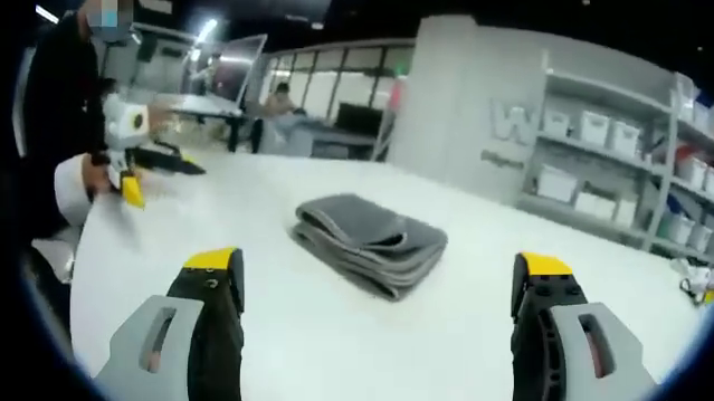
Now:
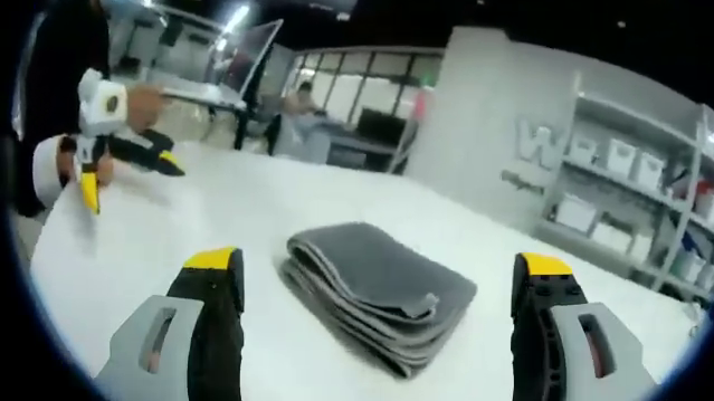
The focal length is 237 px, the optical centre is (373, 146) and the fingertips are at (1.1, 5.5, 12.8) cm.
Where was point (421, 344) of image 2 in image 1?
[405, 269]
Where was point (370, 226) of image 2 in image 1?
[360, 196]
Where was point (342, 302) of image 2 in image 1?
[342, 245]
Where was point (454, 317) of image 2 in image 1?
[432, 253]
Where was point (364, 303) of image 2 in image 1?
[359, 243]
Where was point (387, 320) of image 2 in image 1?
[376, 251]
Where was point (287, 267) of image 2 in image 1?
[298, 229]
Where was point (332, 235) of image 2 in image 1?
[331, 202]
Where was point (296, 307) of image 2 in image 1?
[307, 257]
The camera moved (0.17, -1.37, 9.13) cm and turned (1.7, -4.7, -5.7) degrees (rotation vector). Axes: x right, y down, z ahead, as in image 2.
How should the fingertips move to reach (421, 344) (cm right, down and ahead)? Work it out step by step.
Same point in image 1: (405, 269)
Lens distortion: too large to triangulate
Depth by eye ≈ 14.9 cm
Right of the camera ≈ 4.2 cm
Down from the camera ≈ 17.2 cm
Offset = (right, down, depth) - fingertips = (4.2, 17.2, 14.9) - (1.1, 5.5, 12.8) = (3.1, 11.7, 2.1) cm
Would closing now pinch that exact spot? no
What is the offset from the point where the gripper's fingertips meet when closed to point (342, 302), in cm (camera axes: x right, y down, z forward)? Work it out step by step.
Same point in image 1: (342, 245)
Lens distortion: too large to triangulate
Depth by eye ≈ 17.8 cm
Right of the camera ≈ -2.8 cm
Down from the camera ≈ 14.0 cm
Offset = (right, down, depth) - fingertips = (-2.8, 14.0, 17.8) - (1.1, 5.5, 12.8) = (-3.9, 8.5, 5.0) cm
Would closing now pinch that exact spot? no
